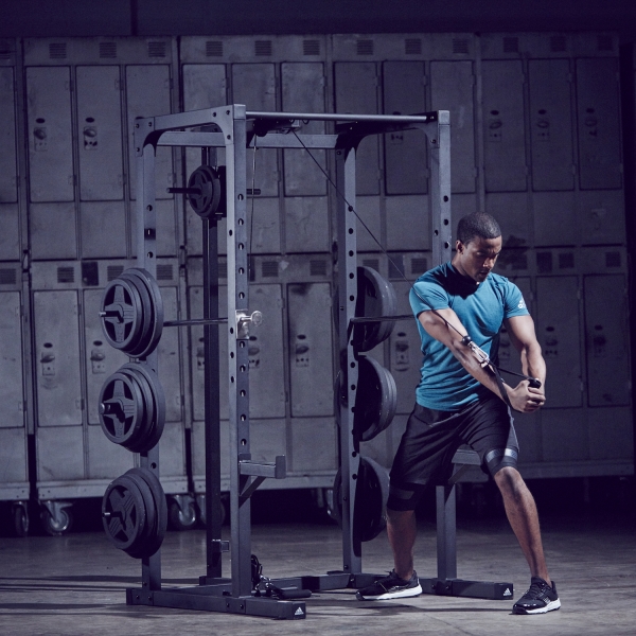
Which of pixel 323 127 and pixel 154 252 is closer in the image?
pixel 154 252

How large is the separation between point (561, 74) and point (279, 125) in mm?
5973

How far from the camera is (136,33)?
50.8 feet

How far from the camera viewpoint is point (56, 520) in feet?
47.8

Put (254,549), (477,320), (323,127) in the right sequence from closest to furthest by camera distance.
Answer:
(477,320) < (254,549) < (323,127)

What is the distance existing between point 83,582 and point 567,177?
223 inches

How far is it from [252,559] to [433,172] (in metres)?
2.01

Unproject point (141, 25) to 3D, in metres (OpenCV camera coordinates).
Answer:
(-1.29, -2.14, 15.47)

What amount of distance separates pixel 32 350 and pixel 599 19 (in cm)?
507

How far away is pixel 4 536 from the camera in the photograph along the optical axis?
14.6 metres

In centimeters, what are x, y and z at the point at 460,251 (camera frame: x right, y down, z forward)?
(62, -29, 917)

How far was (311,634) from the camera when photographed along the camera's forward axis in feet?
27.6

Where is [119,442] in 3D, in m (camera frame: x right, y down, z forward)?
(-0.90, 0.56, 9.59)

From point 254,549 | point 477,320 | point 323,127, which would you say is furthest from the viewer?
point 323,127

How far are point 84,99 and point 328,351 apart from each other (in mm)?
2473

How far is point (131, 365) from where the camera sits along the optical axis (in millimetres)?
9630

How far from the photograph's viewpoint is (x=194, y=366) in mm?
14901

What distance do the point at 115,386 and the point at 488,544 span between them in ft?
13.1

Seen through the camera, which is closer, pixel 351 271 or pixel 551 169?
pixel 351 271

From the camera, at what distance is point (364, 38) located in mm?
15062

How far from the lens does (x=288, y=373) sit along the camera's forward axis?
1501 cm

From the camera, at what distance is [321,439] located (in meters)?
15.0
